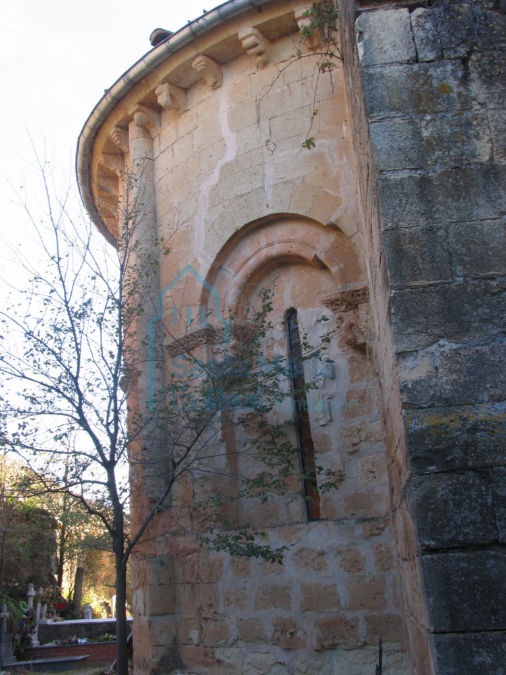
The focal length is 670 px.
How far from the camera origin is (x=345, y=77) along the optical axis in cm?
494

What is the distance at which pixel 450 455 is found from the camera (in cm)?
232

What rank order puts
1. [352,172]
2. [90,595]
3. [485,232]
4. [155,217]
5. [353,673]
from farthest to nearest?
1. [90,595]
2. [155,217]
3. [352,172]
4. [353,673]
5. [485,232]

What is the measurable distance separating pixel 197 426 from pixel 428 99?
359 cm

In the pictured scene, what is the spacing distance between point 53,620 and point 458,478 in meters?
14.6

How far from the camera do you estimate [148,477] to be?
21.5ft

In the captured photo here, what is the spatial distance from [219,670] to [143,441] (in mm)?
2144

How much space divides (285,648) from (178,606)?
1.22m

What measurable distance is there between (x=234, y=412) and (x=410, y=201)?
4221 mm

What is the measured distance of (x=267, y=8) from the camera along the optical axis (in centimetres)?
686

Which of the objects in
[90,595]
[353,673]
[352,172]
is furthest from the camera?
[90,595]

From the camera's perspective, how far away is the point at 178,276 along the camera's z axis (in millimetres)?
7309

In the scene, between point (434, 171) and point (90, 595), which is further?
point (90, 595)

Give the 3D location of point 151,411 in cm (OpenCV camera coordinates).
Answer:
(-95, 69, 628)

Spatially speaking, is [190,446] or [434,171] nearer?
[434,171]

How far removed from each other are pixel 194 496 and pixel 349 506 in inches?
60.5

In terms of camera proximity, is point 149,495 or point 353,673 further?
point 149,495

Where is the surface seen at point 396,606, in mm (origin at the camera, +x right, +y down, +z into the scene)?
(1121, 2105, 5242)

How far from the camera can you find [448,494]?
229 cm

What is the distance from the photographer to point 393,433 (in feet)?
11.5

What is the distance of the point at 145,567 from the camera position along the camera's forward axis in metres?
6.56

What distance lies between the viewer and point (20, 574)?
15.1 m

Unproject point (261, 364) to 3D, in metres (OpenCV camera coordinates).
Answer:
(0.08, 0.25, 6.14)
